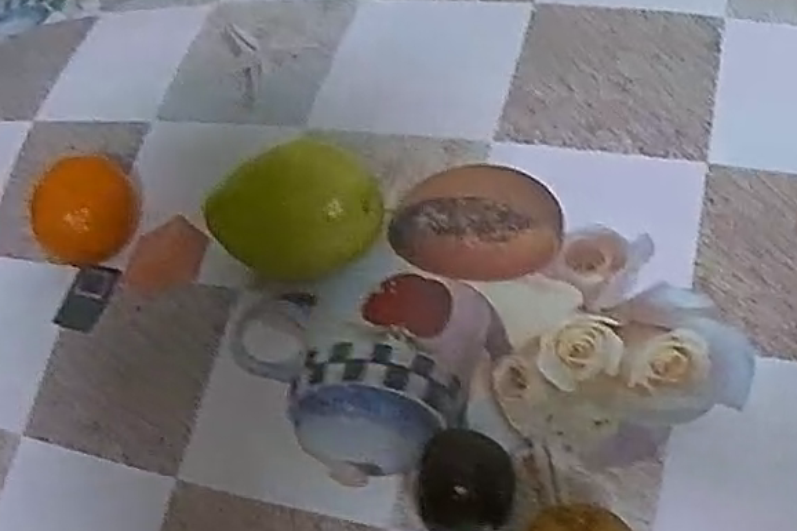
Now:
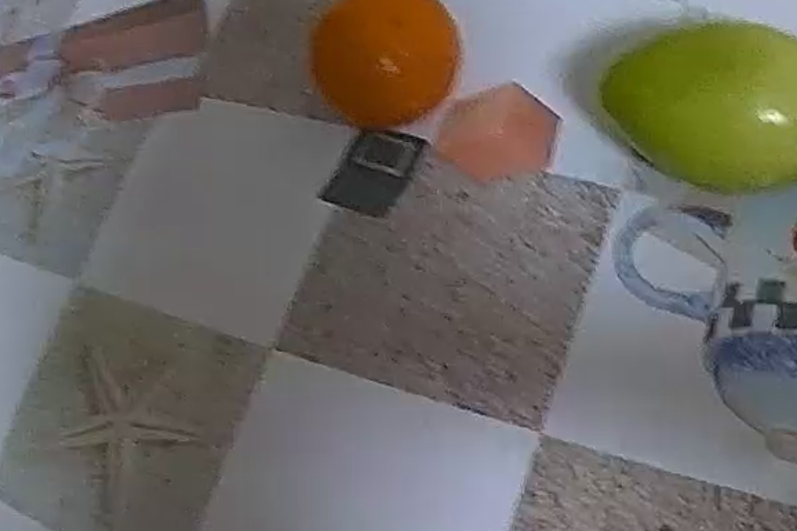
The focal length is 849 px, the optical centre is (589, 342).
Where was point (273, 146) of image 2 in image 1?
[28, 288]
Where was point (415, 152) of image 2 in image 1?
[112, 280]
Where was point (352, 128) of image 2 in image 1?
[75, 268]
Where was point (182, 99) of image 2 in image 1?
out of view
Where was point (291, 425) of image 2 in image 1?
[30, 488]
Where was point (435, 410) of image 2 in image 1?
[112, 468]
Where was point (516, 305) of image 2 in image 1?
[165, 386]
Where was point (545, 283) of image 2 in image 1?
[184, 367]
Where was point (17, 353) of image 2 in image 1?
out of view
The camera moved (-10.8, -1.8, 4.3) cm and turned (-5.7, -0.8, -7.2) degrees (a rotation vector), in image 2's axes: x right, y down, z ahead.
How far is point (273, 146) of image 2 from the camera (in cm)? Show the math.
Same point in image 1: (28, 288)
Lens distortion: too large to triangulate
Depth ≈ 21.1 cm
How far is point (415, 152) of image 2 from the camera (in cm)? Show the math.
Same point in image 1: (112, 280)
Lens distortion: too large to triangulate
Depth ≈ 20.8 cm
